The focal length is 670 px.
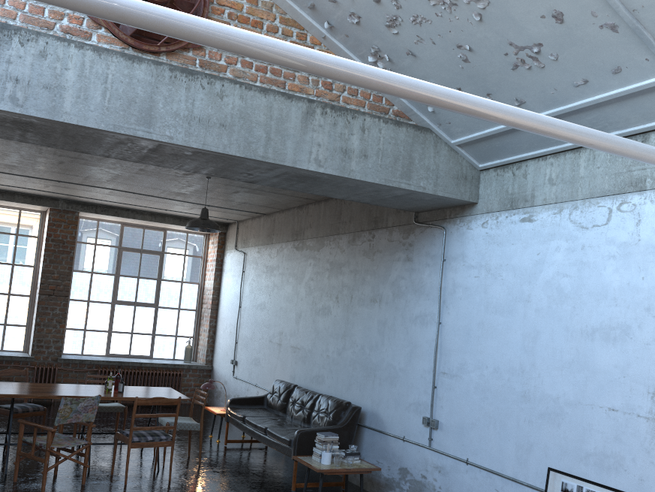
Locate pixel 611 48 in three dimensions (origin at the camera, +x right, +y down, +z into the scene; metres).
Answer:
(2.01, -1.40, 4.76)

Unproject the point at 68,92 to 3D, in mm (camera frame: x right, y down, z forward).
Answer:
(-2036, -1210, 5210)

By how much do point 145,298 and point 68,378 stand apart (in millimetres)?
2364

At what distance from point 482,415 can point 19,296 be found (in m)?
10.2

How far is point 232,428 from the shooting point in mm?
11596

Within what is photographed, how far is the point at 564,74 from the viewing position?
522 centimetres

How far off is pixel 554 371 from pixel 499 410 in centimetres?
79

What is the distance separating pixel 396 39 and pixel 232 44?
366cm

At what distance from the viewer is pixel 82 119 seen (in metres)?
5.25

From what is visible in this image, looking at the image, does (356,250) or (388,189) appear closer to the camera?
(388,189)

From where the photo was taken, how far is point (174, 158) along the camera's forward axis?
6.17m

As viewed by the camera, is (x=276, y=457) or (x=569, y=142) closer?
(x=569, y=142)

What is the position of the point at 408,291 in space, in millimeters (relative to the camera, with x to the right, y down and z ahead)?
(969, 539, 7978)

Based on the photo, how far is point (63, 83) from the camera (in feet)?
17.0

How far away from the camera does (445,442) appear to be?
702 cm

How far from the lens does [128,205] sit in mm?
12953

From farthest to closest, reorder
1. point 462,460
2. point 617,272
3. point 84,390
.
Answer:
point 84,390, point 462,460, point 617,272

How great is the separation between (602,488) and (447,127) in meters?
3.54

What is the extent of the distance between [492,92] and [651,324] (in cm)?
231

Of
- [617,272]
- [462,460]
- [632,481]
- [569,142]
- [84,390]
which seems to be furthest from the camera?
[84,390]

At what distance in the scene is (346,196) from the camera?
732cm

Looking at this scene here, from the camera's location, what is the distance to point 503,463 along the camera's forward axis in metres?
6.23

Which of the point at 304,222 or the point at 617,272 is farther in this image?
the point at 304,222
